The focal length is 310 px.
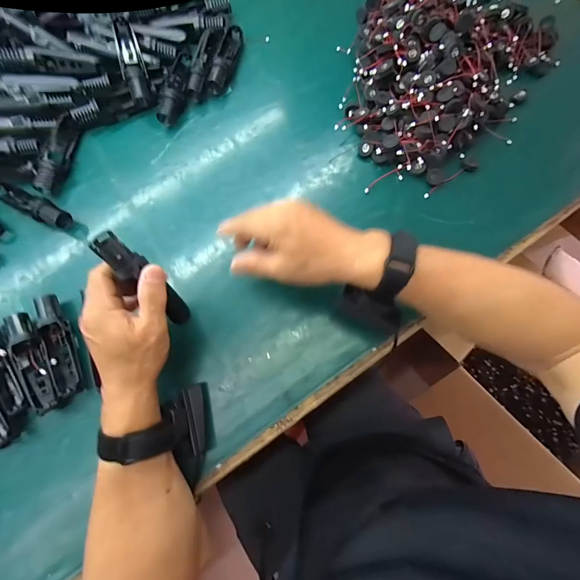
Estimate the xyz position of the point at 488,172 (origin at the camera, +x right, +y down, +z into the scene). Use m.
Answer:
(0.273, -0.162, 0.421)

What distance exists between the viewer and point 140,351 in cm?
27.2

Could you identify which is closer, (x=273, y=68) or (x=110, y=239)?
(x=110, y=239)

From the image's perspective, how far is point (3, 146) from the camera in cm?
41.8

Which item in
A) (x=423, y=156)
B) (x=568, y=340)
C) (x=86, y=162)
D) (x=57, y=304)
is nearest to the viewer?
(x=568, y=340)

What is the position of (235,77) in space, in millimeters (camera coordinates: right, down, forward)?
(-85, -333, 478)

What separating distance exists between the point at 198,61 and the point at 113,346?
16.63 inches

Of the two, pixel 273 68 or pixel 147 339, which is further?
pixel 273 68

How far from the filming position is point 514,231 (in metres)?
0.398

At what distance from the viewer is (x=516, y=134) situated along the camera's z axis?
0.428 metres

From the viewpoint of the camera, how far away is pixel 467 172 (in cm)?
42.3

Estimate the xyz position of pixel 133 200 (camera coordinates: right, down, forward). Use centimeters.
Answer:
(-21.8, -12.5, 42.5)

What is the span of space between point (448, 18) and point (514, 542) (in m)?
0.588

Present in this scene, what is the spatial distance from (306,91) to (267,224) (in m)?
0.305

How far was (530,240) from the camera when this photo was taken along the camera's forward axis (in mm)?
392

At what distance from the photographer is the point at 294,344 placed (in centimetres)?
36.6

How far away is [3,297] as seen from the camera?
1.259 feet

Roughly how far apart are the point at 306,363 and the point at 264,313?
3.08 inches

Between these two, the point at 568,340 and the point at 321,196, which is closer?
the point at 568,340

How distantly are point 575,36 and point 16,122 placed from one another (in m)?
0.839

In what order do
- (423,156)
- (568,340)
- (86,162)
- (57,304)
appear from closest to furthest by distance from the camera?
(568,340) → (57,304) → (423,156) → (86,162)

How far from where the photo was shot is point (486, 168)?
1.382 ft

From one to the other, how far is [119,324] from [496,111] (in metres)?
0.553
